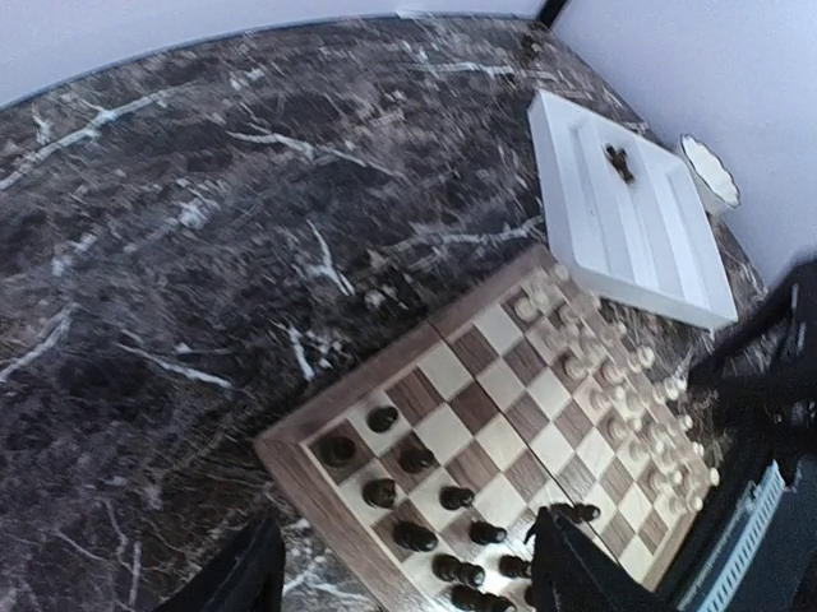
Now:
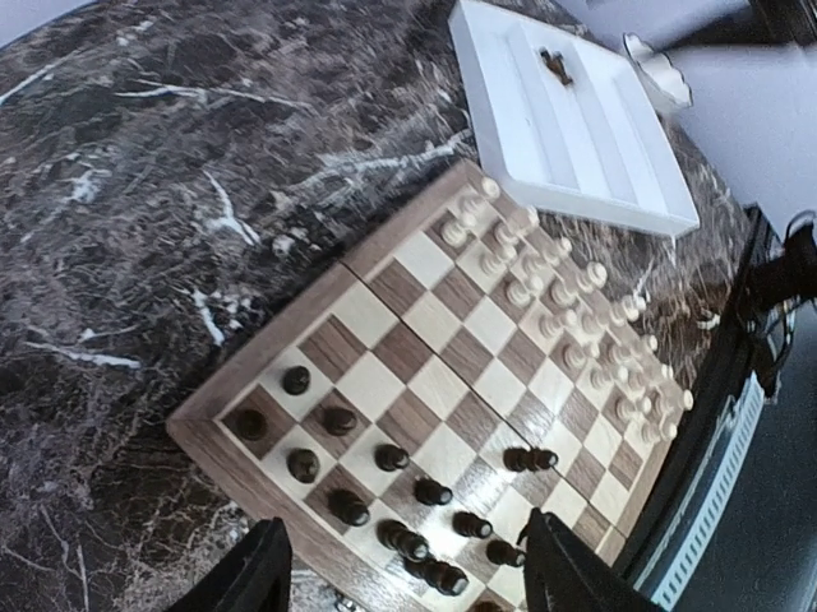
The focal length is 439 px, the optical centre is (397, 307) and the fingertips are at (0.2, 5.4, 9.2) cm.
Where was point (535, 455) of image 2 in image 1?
[579, 509]
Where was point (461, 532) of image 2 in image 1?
[506, 573]
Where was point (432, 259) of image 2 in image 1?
[505, 329]
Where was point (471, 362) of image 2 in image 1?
[530, 424]
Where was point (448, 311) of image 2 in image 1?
[515, 377]
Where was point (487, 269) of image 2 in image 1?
[550, 344]
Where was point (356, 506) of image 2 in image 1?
[424, 534]
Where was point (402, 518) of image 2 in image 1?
[456, 554]
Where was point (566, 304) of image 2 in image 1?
[615, 381]
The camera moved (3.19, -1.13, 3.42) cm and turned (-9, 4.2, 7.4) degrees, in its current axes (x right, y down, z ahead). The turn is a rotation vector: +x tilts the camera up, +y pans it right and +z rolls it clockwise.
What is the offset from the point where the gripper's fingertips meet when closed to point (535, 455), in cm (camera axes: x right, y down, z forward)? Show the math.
Same point in image 1: (579, 509)
Lens distortion: too large to triangulate
Estimated depth ≈ 24.2 cm
Right of the camera ≈ 8.2 cm
Down from the camera ≈ 8.8 cm
Offset = (right, down, depth) - fingertips = (8.2, 8.8, 24.2) - (0.2, 5.4, 9.2) = (8.0, 3.4, 15.0) cm
If I closed now, would that point be between the fingertips? no
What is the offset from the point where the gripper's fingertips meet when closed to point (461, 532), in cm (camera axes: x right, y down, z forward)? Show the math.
Same point in image 1: (506, 573)
Lens distortion: too large to triangulate
Estimated depth ≈ 23.3 cm
Right of the camera ≈ 3.8 cm
Down from the camera ≈ 13.2 cm
Offset = (right, down, depth) - fingertips = (3.8, 13.2, 23.3) - (0.2, 5.4, 9.2) = (3.6, 7.8, 14.1) cm
If I closed now, would that point be between the fingertips? no
